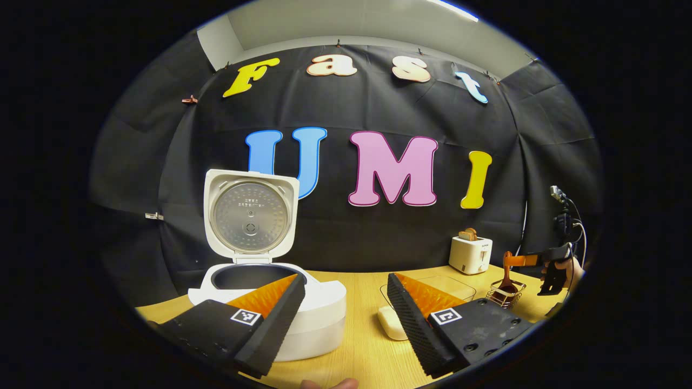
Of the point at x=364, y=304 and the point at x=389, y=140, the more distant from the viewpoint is the point at x=389, y=140.
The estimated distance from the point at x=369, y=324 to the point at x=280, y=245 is 334 millimeters.
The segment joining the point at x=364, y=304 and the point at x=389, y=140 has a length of 643 millimeters.
